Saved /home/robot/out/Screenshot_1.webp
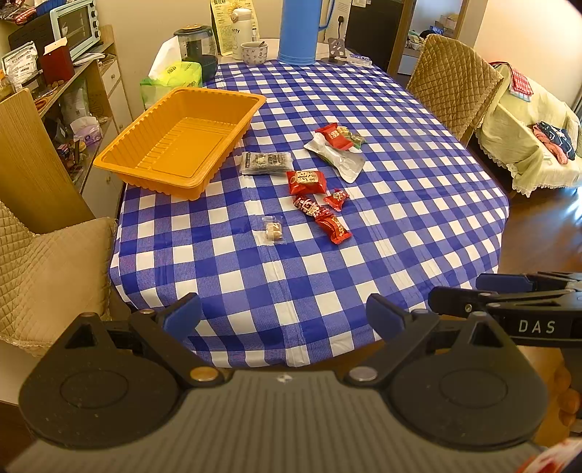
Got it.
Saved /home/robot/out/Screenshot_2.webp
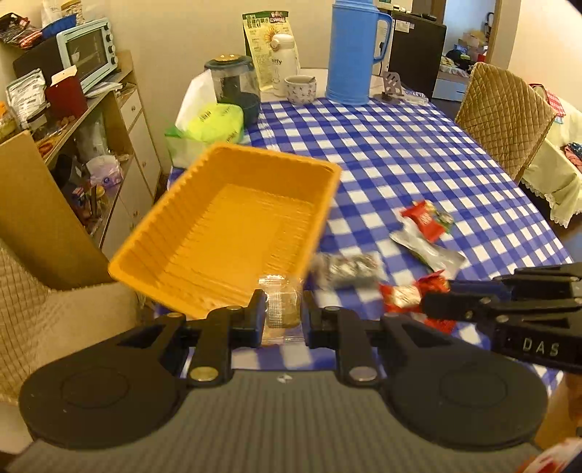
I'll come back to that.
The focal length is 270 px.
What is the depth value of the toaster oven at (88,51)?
73.4 cm

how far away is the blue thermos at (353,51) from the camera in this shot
58.3 cm

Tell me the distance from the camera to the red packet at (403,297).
28.5 cm

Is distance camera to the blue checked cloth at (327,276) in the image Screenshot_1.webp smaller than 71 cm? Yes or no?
Yes

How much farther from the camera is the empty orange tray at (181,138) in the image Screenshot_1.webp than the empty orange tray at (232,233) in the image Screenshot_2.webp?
10.7 cm

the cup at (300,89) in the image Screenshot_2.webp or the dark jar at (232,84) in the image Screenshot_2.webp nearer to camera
The dark jar

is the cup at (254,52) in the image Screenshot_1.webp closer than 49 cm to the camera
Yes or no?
No

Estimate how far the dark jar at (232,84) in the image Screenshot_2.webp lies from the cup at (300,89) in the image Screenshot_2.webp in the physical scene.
21.2 cm

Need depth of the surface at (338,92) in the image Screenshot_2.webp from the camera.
68.1 cm

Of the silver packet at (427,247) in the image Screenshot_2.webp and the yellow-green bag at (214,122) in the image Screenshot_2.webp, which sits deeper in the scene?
The yellow-green bag

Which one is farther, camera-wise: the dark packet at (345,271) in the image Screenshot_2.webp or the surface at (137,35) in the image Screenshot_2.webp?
The surface at (137,35) in the image Screenshot_2.webp

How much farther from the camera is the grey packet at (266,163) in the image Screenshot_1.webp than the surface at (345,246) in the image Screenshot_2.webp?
6.0 cm

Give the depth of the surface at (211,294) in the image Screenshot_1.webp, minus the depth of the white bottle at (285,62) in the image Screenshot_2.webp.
-32.7 cm

